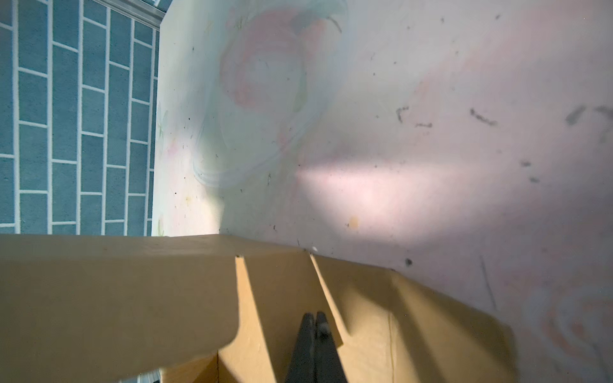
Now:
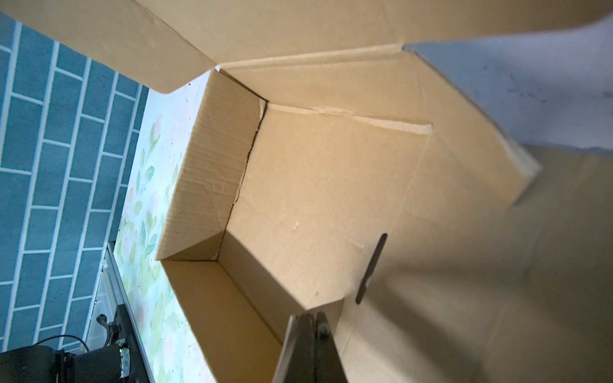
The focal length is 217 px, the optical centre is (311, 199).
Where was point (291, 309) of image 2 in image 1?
out of view
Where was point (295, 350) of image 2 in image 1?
on the gripper
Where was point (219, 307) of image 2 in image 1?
out of view
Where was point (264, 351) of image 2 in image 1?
out of view
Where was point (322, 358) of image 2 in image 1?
on the gripper
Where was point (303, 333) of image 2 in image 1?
on the gripper
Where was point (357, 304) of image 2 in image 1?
out of view
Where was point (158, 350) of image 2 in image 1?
out of view
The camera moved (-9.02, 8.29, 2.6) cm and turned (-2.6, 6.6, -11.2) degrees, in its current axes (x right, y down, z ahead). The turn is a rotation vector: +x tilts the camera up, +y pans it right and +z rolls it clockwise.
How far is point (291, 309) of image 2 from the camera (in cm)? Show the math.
In image 1: out of view, so can't triangulate
Depth by eye: about 15.5 cm
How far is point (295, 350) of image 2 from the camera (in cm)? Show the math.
In image 1: it moves with the camera, so can't triangulate
Depth by eye: about 7.2 cm
